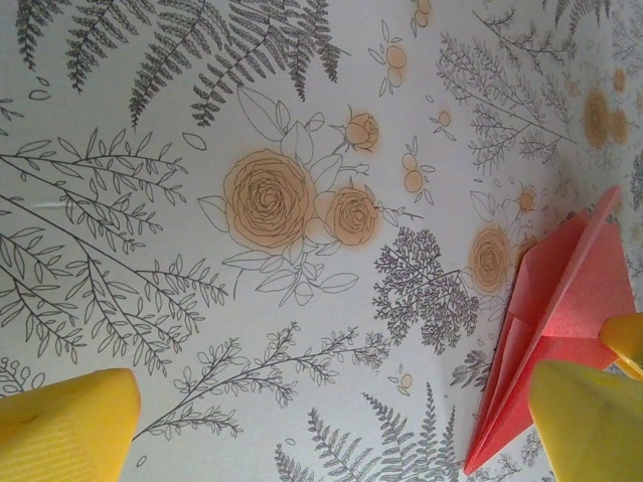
Input: Please report the distance between the lens and the spot at pixel [519, 21]. Reply in plain English.
Output: The distance between the lens and the spot at pixel [519, 21] is 9.7 in.
Input: Report the depth value at the plane at [564, 321]. Reply in plain English.
Output: The camera sees the plane at [564, 321] at a depth of 10.2 in.
Input: Checking: how far is the spot at pixel [89, 236] from my camera right now? Reply in plain English.
Output: Seen from the camera, the spot at pixel [89, 236] lies at a depth of 4.9 in.
Input: What's the distance to the spot at pixel [116, 98] from the camera position? Reply in plain English.
Output: From the lens, the spot at pixel [116, 98] is about 5.0 in away.
Input: What's the z-distance of the spot at pixel [81, 378] from the camera? Reply in plain English.
Output: The spot at pixel [81, 378] has a depth from the camera of 3.4 in.
